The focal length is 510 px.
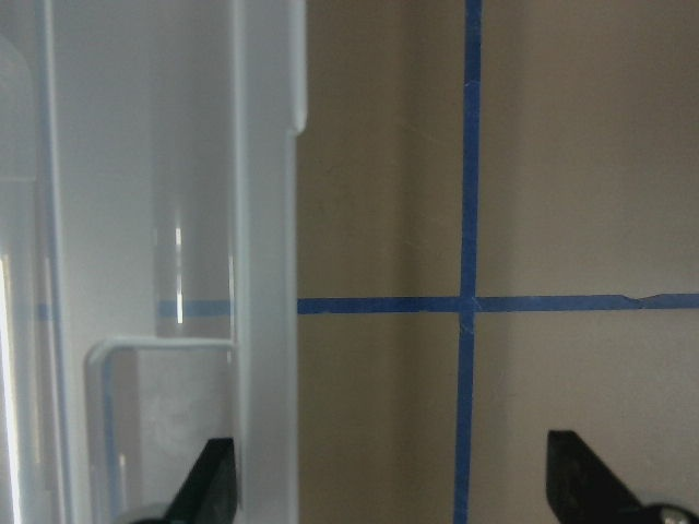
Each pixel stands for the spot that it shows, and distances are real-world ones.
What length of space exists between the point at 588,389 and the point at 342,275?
18.0 cm

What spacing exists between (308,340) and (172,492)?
121 millimetres

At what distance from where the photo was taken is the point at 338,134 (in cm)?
30.7

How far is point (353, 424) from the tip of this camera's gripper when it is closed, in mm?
176

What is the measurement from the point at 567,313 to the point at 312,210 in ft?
0.579

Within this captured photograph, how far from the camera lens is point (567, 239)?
1.059ft

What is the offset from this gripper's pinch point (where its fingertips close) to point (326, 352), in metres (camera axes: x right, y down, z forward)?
(-0.028, 0.000, 0.162)

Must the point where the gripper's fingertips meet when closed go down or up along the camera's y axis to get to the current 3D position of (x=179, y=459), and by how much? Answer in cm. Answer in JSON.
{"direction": "down", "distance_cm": 6.0}

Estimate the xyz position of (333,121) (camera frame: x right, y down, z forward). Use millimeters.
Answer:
(-11, -85, 306)

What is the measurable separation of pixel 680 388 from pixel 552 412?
90mm

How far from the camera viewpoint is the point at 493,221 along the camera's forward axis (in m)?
0.319

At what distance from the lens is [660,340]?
33.4cm

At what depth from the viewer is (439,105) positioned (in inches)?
12.16

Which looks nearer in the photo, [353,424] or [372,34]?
[372,34]

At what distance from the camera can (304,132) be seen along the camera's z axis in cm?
30.6

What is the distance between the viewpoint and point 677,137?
12.57 inches

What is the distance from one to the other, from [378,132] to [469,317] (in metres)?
0.129

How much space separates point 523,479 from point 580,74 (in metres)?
0.264

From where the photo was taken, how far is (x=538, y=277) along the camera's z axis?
32.5 cm

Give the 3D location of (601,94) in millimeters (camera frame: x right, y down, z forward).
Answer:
(154, -104, 313)

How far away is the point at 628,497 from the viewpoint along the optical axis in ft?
0.363

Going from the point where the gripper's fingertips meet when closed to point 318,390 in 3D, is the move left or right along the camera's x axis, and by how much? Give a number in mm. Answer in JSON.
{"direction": "left", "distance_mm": 33}

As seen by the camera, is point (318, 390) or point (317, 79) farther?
point (318, 390)

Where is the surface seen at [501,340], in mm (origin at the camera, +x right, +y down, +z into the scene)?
(97, 50, 328)
